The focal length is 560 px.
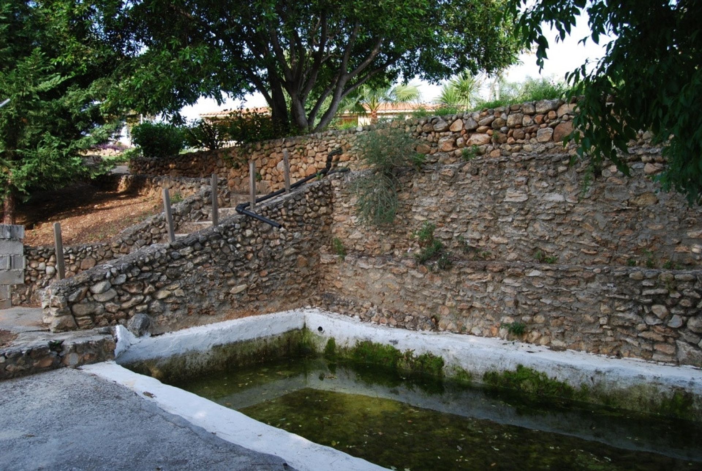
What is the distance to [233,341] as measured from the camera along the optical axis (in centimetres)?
849

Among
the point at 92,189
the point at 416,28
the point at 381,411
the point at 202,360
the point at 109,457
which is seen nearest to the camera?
the point at 109,457

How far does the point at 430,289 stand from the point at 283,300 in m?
2.70

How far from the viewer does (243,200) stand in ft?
39.0

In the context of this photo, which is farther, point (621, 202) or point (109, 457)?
point (621, 202)

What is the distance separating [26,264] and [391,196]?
6.37 meters

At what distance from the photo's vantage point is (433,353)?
7.73 metres

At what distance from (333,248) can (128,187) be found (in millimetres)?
7089

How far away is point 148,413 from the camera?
15.9 ft

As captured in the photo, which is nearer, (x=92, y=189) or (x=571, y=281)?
(x=571, y=281)

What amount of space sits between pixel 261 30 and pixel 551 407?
368 inches

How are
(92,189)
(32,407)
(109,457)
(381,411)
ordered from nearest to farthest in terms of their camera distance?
(109,457)
(32,407)
(381,411)
(92,189)

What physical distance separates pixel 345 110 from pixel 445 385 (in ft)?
51.7

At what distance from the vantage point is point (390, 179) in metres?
9.25

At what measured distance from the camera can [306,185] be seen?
1027 centimetres

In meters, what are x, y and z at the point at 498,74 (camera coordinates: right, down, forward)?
(4.14, -4.53, 15.66)

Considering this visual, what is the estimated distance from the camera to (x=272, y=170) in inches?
494

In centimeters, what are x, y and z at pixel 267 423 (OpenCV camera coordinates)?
(-97, 219, 647)

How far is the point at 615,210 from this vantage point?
6.98 metres

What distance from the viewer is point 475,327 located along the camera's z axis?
7.80m

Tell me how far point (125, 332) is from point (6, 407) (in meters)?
2.33

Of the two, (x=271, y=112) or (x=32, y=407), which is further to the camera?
(x=271, y=112)

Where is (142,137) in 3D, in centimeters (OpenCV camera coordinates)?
(-615, -290, 1641)
